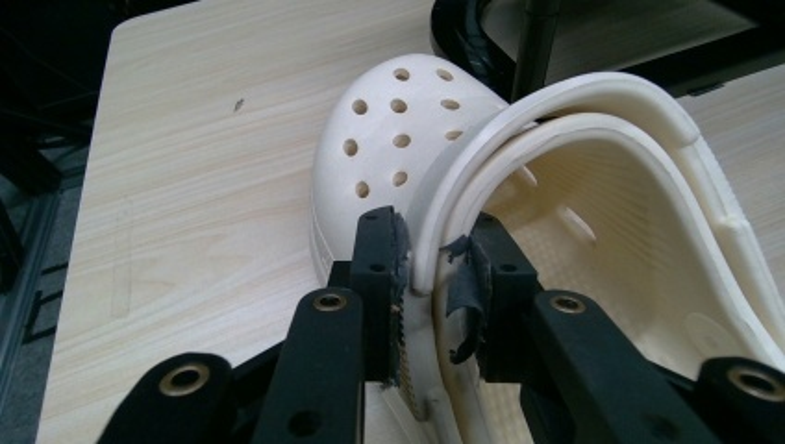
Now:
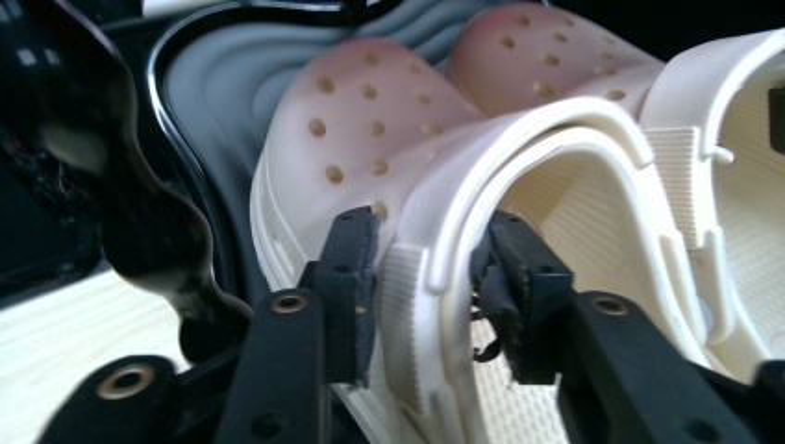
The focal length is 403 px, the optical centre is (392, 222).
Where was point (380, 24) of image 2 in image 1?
out of view
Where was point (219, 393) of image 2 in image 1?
on the gripper
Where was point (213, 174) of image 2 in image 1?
out of view
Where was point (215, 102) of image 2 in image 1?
out of view
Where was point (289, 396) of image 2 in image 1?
on the gripper
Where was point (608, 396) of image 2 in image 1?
on the gripper
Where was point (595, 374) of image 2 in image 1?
on the gripper
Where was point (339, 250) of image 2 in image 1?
on the gripper
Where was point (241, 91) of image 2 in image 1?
out of view
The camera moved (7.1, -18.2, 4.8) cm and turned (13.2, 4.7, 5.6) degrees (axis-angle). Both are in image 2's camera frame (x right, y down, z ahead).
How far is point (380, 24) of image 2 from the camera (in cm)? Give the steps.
Same point in image 1: out of view, so can't triangulate
Depth by eye ≈ 27.4 cm
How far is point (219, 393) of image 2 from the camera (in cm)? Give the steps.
Same point in image 1: it moves with the camera, so can't triangulate
Depth by eye ≈ 6.4 cm
